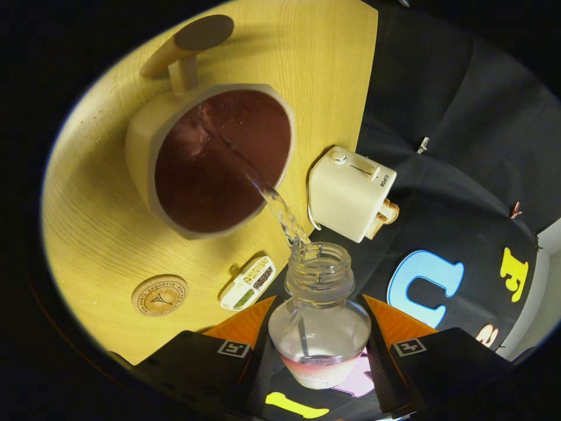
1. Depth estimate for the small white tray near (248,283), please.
14.3 in
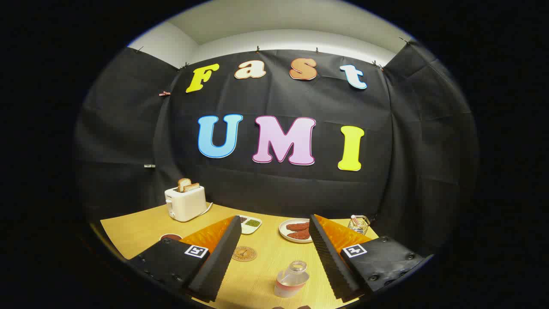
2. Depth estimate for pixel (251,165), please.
31.2 in
